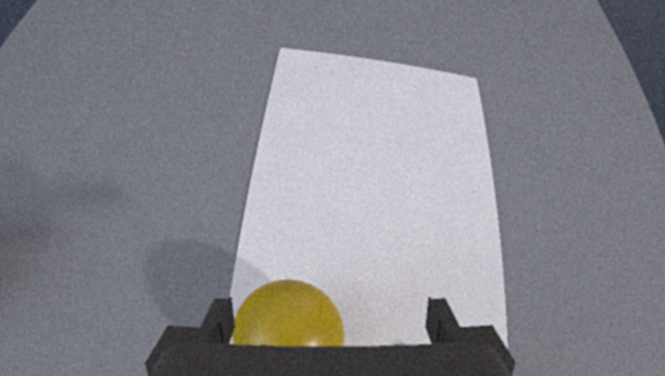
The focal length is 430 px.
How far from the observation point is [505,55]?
458 mm

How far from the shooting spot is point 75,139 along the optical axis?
1.111 feet

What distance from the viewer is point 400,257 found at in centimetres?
31.4

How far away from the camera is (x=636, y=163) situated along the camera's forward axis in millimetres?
402

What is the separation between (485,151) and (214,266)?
0.25m

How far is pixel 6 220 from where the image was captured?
29.2 cm

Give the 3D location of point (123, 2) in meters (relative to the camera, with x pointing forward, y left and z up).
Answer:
(0.443, 0.248, 0.224)

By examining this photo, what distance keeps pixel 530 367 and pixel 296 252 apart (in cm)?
19.7

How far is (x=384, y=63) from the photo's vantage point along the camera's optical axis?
420 mm

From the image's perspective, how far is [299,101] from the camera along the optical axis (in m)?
0.38

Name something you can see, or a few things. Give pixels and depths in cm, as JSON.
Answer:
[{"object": "ball", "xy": [288, 316], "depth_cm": 21.8}]

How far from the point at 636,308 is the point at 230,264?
1.155ft

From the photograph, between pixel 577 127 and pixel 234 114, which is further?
pixel 577 127

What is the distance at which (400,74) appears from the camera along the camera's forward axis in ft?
1.36

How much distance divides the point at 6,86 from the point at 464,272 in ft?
1.60

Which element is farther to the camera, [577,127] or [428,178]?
[577,127]

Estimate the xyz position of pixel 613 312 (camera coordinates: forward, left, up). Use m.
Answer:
(0.309, -0.244, -0.105)
